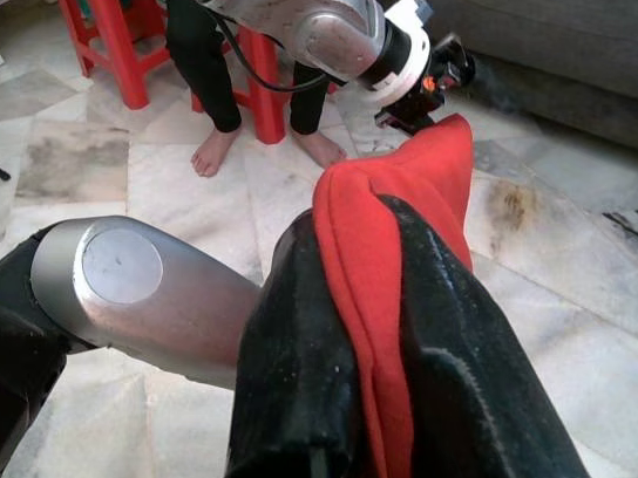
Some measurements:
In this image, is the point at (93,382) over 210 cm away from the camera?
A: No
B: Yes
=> A
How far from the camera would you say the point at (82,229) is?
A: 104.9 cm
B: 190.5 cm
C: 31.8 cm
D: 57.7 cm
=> C
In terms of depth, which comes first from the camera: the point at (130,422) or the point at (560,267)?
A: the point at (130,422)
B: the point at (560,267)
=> A
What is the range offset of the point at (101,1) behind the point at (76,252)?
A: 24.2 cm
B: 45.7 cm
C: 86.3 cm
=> C
